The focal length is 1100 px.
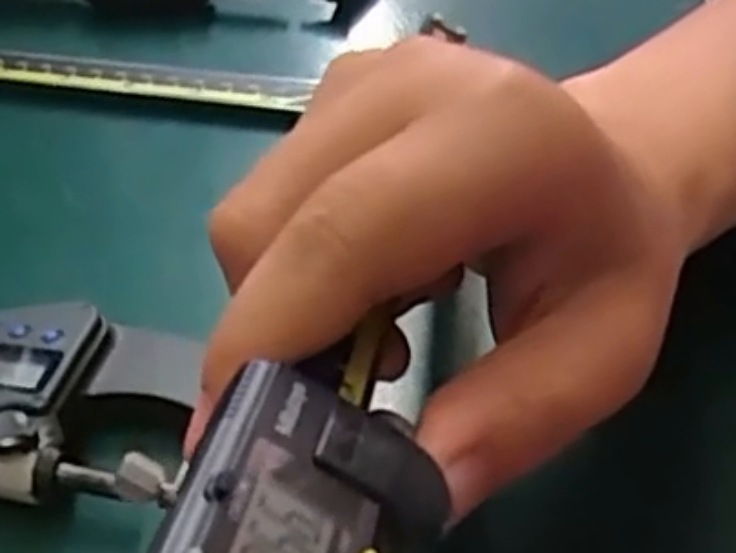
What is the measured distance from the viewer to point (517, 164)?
0.180 m

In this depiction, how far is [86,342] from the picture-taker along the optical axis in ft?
0.922

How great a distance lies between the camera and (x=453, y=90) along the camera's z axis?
7.25 inches

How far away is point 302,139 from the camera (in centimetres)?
19.2

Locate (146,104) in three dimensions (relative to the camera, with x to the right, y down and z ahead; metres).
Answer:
(-0.076, -0.059, 0.374)

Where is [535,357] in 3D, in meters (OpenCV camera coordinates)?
(0.028, 0.014, 0.188)

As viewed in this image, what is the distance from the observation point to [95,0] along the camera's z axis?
417 millimetres

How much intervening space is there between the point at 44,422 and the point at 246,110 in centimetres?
14.2

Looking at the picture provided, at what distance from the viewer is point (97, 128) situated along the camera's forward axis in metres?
0.373

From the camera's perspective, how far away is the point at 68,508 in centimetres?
26.3

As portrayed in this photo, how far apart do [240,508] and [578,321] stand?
0.079 meters

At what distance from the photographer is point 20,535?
26.2 cm

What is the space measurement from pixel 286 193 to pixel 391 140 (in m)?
0.020

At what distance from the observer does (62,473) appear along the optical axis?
0.263m

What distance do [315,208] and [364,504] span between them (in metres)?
0.049

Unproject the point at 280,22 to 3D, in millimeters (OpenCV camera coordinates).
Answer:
(-33, -95, 413)
